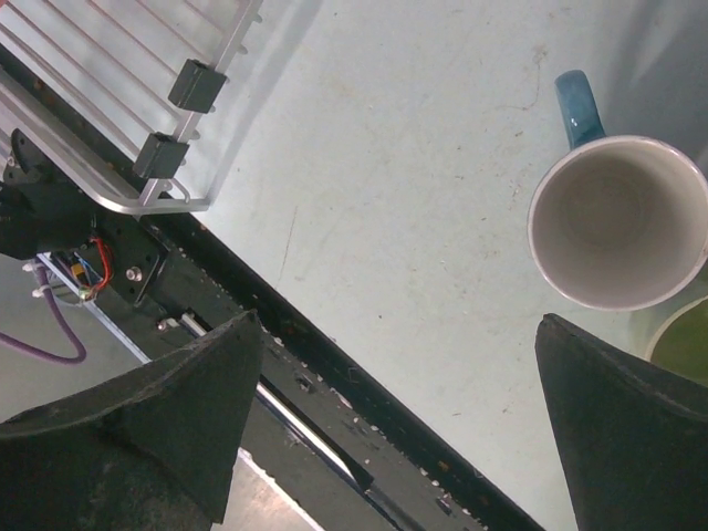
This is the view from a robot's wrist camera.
**Question:** Let me know the depth of point (60,207). Answer in metres. Round it.
**Answer:** about 0.44 meters

**Question:** Distance of point (336,48) from the lens in metres? Round it.
**Answer:** about 0.36 meters

**Question:** If I'm looking through this camera, how far away is point (354,93) in metres? Round it.
**Answer:** about 0.36 meters

**Question:** What's the camera's distance to point (158,378) in metres? Round it.
**Answer:** about 0.10 meters

**Question:** How far away does point (99,376) sit from the point where this was shot in metres? Round it.
**Answer:** about 0.53 meters

**Question:** Tell me the distance from the viewpoint to point (690,38). Answer in metres. Round it.
**Answer:** about 0.26 meters

